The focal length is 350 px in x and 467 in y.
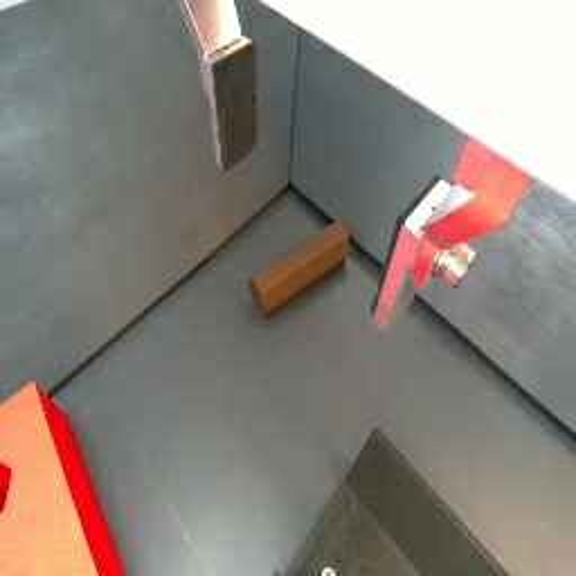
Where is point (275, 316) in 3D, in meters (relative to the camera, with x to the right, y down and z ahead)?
(-0.005, 0.018, 0.336)

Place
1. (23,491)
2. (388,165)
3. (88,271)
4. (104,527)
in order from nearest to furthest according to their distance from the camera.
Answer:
(23,491) < (104,527) < (88,271) < (388,165)

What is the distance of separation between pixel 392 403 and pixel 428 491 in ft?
0.24

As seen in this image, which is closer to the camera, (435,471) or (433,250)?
(433,250)

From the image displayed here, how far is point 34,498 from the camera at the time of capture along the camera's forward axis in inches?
8.52

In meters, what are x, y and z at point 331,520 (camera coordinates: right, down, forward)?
(0.036, 0.123, 0.250)

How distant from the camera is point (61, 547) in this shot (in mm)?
204

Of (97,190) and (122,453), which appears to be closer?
(122,453)

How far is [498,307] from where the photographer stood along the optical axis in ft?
0.99

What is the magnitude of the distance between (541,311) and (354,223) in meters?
0.17

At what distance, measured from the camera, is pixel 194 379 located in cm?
30.7

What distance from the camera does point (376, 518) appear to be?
0.25 m

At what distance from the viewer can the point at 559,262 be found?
0.28 m

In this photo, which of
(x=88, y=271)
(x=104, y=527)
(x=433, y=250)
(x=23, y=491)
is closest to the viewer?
(x=433, y=250)

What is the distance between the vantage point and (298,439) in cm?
28.3

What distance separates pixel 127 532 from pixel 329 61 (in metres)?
0.38

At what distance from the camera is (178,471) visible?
10.70 inches

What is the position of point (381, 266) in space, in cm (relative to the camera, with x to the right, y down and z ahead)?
(10.3, -1.8, 36.2)

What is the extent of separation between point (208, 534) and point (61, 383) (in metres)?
0.16

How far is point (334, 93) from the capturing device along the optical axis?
0.38 meters

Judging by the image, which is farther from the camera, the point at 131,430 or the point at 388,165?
the point at 388,165

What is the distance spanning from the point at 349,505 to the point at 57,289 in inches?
10.53

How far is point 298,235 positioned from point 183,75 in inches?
6.47
